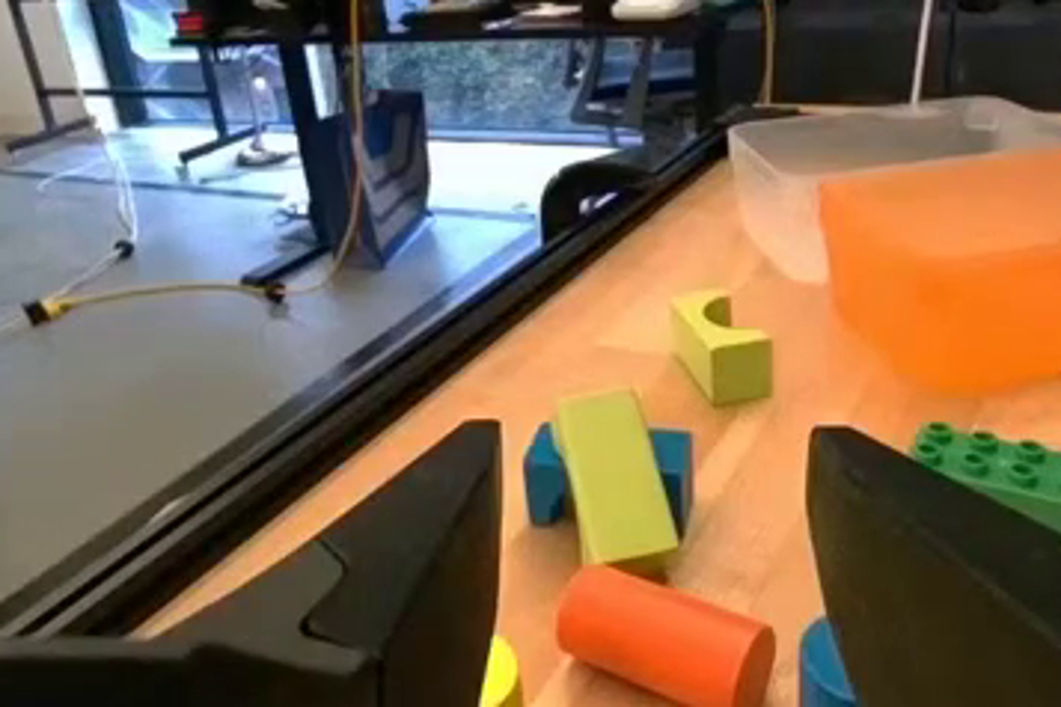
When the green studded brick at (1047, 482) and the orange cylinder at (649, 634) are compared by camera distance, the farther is the green studded brick.
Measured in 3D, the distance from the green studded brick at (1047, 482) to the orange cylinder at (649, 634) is 6.2 in.
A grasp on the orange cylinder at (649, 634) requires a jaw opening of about 1.1 in.
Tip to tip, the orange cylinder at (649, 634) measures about 2.5 in.
